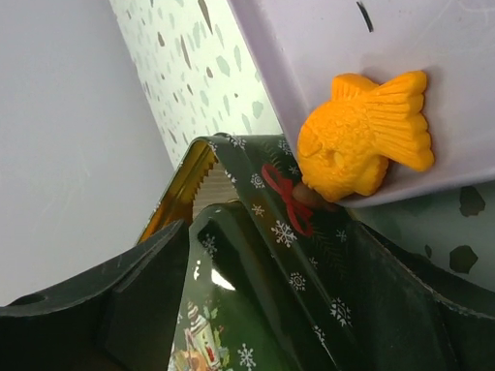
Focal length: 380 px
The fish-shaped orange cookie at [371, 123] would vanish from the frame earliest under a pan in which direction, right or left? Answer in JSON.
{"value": "left"}
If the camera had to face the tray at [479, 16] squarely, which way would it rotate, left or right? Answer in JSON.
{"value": "right"}
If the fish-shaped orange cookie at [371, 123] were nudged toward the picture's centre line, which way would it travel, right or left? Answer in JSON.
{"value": "left"}
